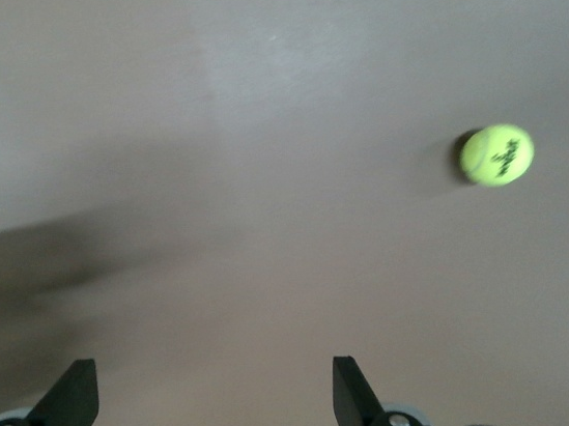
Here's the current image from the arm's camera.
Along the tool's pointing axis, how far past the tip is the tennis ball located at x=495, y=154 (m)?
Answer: 0.280 m
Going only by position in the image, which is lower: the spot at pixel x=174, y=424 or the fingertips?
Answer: the spot at pixel x=174, y=424
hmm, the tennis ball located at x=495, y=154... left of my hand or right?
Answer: right
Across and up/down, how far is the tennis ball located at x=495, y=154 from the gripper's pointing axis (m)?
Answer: 0.291 m to the right / 0.097 m up
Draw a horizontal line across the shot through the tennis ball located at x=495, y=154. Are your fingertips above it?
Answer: no
